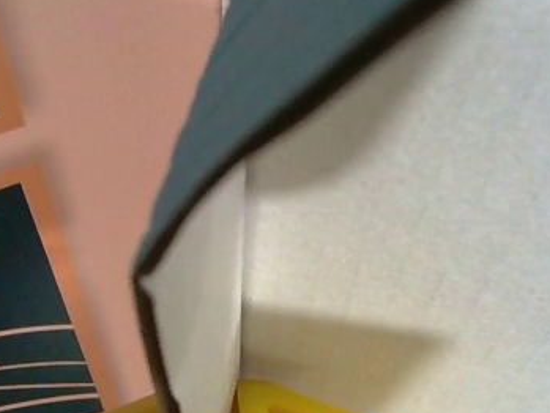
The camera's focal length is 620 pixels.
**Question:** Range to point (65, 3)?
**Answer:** I'd say 9.6 inches.

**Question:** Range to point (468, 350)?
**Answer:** I'd say 3.7 inches.

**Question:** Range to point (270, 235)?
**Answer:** I'd say 3.2 inches.

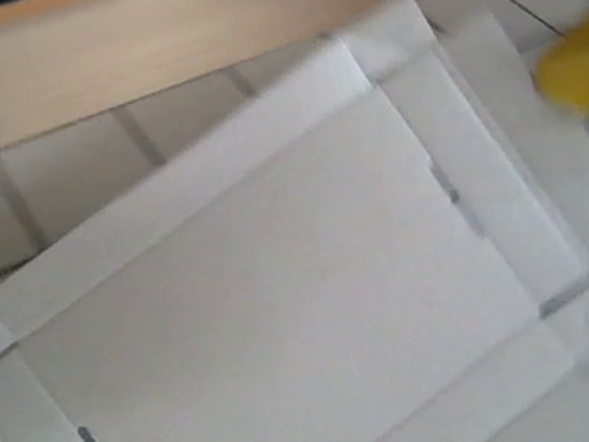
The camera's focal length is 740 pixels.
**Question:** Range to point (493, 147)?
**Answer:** I'd say 12.9 inches.

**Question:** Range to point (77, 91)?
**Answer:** I'd say 20.1 inches.

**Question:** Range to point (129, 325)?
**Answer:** I'd say 12.2 inches.

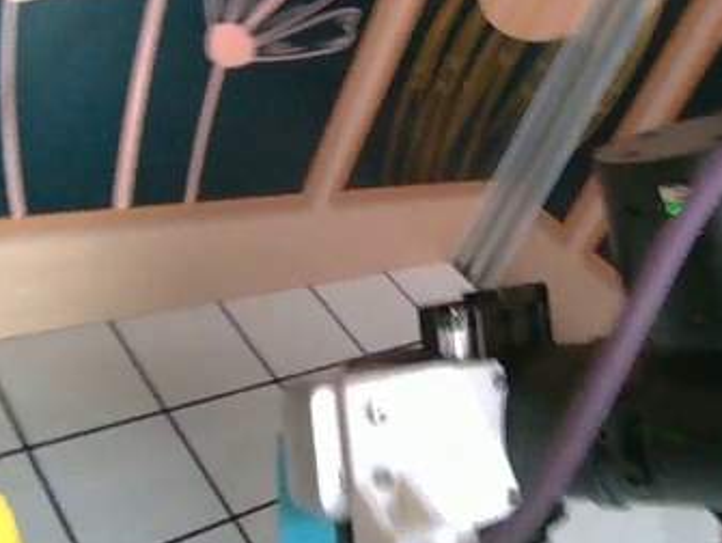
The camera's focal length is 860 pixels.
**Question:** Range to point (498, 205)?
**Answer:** I'd say 35.8 inches.

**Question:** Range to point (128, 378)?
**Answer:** I'd say 25.8 inches.

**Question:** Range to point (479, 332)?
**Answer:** I'd say 12.1 inches.

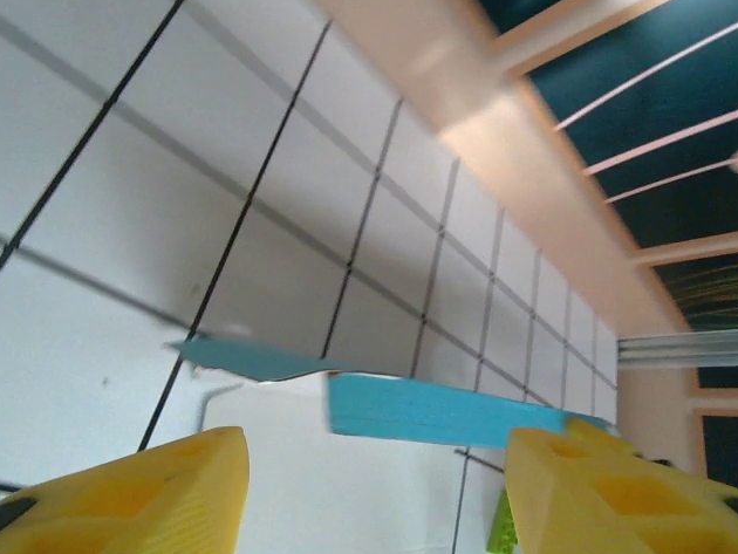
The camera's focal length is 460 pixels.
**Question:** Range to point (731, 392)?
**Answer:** I'd say 27.3 inches.

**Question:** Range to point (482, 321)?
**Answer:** I'd say 20.0 inches.

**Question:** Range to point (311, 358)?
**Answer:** I'd say 13.3 inches.

